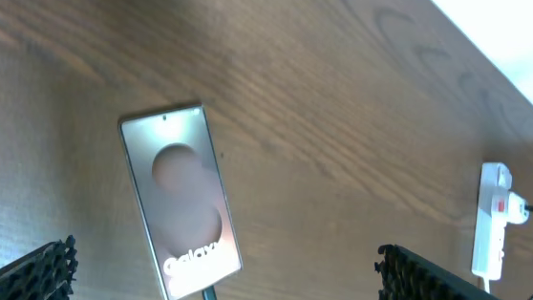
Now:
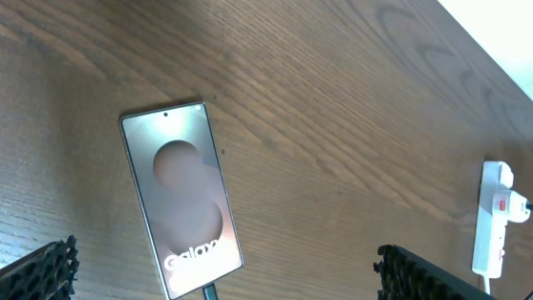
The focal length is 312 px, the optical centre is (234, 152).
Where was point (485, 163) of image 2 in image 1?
[484, 165]
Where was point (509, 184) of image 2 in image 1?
[508, 186]
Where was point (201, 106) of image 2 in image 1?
[199, 110]
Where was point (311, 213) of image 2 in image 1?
[310, 216]
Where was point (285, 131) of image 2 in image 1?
[283, 134]
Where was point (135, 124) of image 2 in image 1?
[134, 128]
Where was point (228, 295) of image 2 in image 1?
[228, 298]
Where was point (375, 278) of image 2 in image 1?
[376, 280]
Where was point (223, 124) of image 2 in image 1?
[222, 128]
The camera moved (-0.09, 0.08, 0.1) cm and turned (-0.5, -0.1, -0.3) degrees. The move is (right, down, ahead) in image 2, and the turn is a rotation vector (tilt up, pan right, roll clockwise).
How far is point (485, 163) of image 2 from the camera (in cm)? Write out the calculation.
Match in image 1: (484, 165)
Lens distortion: small
Without the rotation = (484, 165) rotated by (0.5, 0.1, 0.3) degrees = (485, 164)
Parallax in y = 164 − 163 = 1 px, too small to triangulate
Depth ≈ 57.5 cm
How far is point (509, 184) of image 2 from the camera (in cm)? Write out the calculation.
Match in image 1: (508, 186)
Lens distortion: small
Without the rotation = (508, 186) rotated by (0.5, 0.1, 0.3) degrees = (509, 185)
Parallax in y = 185 − 184 = 1 px, too small to triangulate
Depth ≈ 56.1 cm
